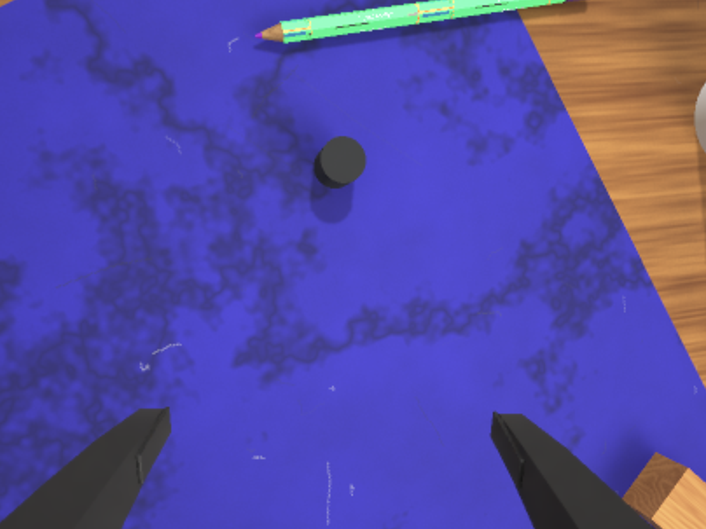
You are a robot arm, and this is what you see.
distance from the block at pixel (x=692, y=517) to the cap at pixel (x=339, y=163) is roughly 209 millimetres
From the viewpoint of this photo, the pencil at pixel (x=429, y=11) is 202 millimetres away.
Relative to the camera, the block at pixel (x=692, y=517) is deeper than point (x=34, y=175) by 42 millimetres.
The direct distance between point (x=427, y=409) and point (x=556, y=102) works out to 138 millimetres.
